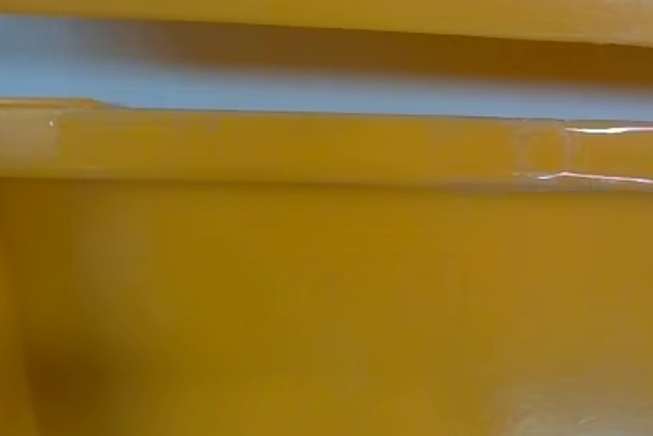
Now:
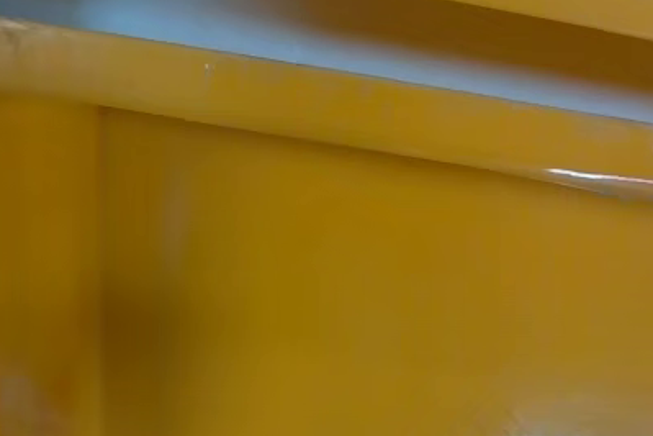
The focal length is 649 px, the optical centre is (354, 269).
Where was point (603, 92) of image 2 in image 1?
[482, 87]
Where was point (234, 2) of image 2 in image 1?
[107, 49]
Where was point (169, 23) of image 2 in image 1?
[46, 78]
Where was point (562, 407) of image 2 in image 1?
[499, 399]
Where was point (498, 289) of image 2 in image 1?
[415, 292]
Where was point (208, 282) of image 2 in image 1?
[129, 327]
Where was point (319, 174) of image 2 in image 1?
[220, 205]
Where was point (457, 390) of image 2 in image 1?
[394, 398]
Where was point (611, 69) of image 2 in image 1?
[486, 64]
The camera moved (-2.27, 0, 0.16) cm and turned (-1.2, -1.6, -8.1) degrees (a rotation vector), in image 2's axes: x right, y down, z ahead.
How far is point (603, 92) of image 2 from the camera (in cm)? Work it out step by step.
Match in image 1: (482, 87)
Lens distortion: small
With the camera's turn undone = (482, 87) rotated by (1.2, 1.6, 8.1) degrees = (527, 93)
Disparity in x = 527 - 603 = -76 px
Pixels from centre = 527 - 354 = 173 px
Depth = (focal length * move right - pixels from centre * move ahead) / disparity = (649 * (-2.27) - 173 * 0.16) / (-76) = (-1473.23 - 27.68) / (-76) = -1500.91 / (-76) = 19.7 cm
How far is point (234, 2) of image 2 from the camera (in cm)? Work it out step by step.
Match in image 1: (107, 49)
Lens distortion: small
With the camera's turn undone = (107, 49) rotated by (1.2, 1.6, 8.1) degrees = (160, 5)
Disparity in x = 160 - 234 = -74 px
Pixels from centre = 160 - 354 = -194 px
Depth = (focal length * move right - pixels from centre * move ahead) / disparity = (649 * (-2.27) - (-194) * 0.16) / (-74) = (-1473.23 - (-31.04)) / (-74) = -1442.19 / (-74) = 19.5 cm
